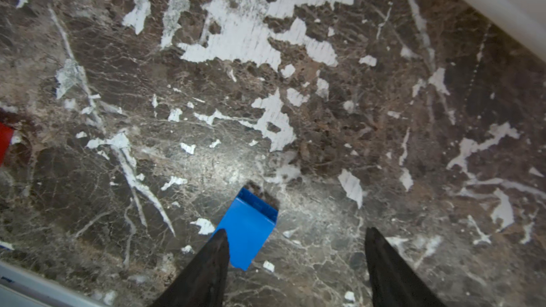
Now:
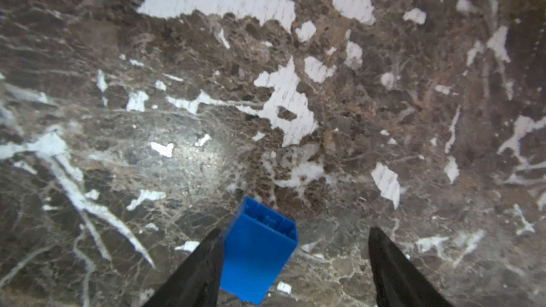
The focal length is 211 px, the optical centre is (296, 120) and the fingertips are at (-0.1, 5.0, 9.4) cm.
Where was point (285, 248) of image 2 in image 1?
[267, 228]
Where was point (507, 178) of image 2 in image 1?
[458, 191]
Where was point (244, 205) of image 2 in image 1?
[239, 192]
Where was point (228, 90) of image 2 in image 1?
[234, 110]
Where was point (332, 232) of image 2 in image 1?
[307, 223]
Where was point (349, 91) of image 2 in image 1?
[320, 113]
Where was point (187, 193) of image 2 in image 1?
[202, 181]
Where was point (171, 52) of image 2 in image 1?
[199, 83]
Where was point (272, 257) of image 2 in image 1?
[257, 234]
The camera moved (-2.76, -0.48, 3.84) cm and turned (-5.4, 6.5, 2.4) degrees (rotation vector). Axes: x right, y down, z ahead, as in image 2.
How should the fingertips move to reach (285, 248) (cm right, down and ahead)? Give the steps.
Same point in image 1: (267, 228)
Lens distortion: small
With the camera's turn undone = (267, 228) rotated by (5.4, -6.5, -2.4) degrees = (248, 207)
Parallax in y = 207 − 248 = -41 px
Pixels from centre = 207 − 120 = 87 px
Depth = (focal length × move down − pixels from centre × move ahead) ÷ parallax = (211 × (-0.48) − 87 × 3.84) ÷ (-41) = (-101.28 − 334.08) ÷ (-41) = -435.36 ÷ (-41) = 10.6 cm
Right of the camera ≈ -0.6 cm
Down from the camera ≈ 6.0 cm
Offset = (right, down, depth) − fingertips = (-0.6, 6.0, 10.6) − (-0.1, 5.0, 9.4) = (-0.5, 1.0, 1.2) cm
If I closed now, would that point be between the fingertips? maybe
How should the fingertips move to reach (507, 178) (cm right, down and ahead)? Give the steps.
Same point in image 1: (458, 191)
Lens distortion: small
With the camera's turn undone = (458, 191) rotated by (5.4, -6.5, -2.4) degrees = (422, 159)
Parallax in x = 422 − 507 = -85 px
Pixels from centre = 422 − 296 = 126 px
Depth = (focal length × move right − pixels from centre × move ahead) ÷ parallax = (211 × (-2.76) − 126 × 3.84) ÷ (-85) = (-582.36 − 483.84) ÷ (-85) = -1066.2 ÷ (-85) = 12.5 cm
Right of the camera ≈ 12.6 cm
Down from the camera ≈ 3.2 cm
Offset = (right, down, depth) − fingertips = (12.6, 3.2, 12.5) − (-0.1, 5.0, 9.4) = (12.7, -1.8, 3.1) cm
If I closed now, would that point be between the fingertips? no
